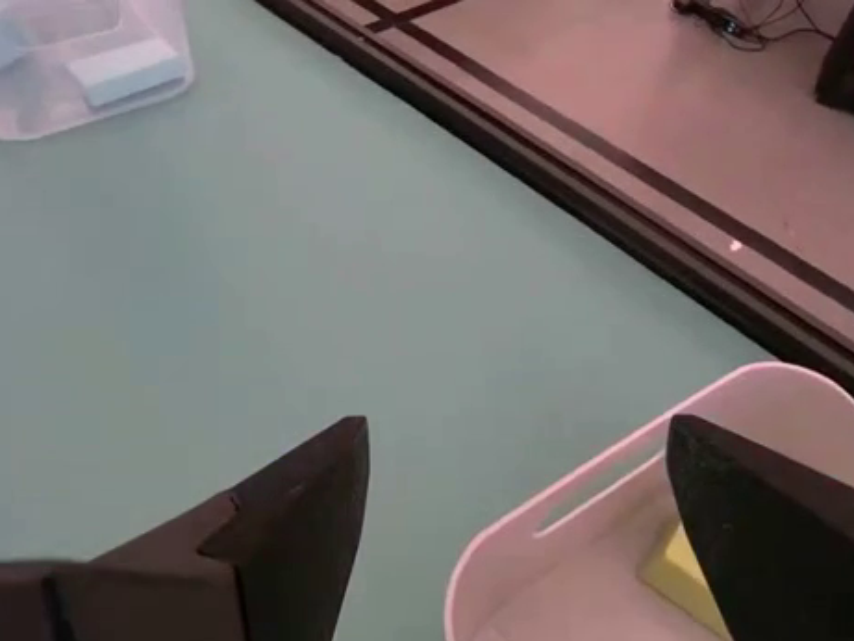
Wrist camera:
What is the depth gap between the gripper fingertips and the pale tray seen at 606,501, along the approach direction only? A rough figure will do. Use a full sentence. Only counting the approach direction, the pale tray seen at 606,501 is forward of the fingertip plane by 7 cm.
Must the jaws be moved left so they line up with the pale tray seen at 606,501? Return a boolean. false
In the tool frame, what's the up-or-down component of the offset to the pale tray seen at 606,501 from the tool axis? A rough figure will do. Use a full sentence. Aligning the fingers with the pale tray seen at 606,501, as seen in the wrist camera, takes a vertical move of 6 cm down.
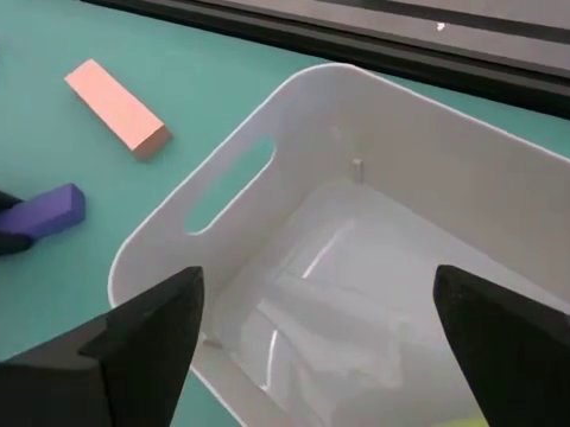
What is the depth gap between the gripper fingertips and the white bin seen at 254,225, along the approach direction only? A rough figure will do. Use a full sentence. Only counting the approach direction, the white bin seen at 254,225 is forward of the fingertip plane by 9 cm.
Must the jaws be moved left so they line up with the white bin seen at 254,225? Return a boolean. true
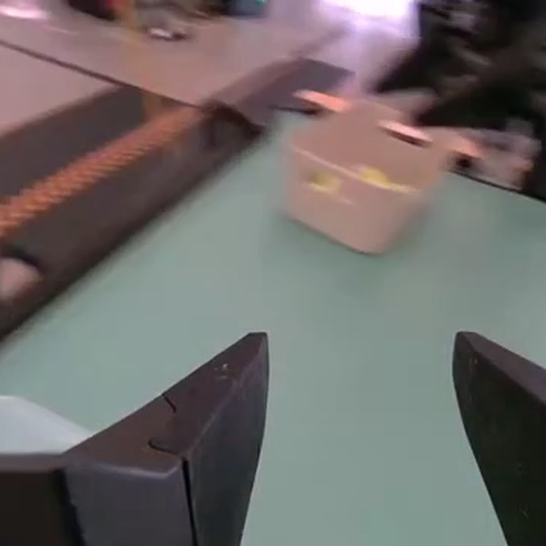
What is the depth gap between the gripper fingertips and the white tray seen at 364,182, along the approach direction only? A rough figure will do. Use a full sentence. Only counting the approach direction, the white tray seen at 364,182 is forward of the fingertip plane by 35 cm.
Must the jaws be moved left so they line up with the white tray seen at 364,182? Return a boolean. false
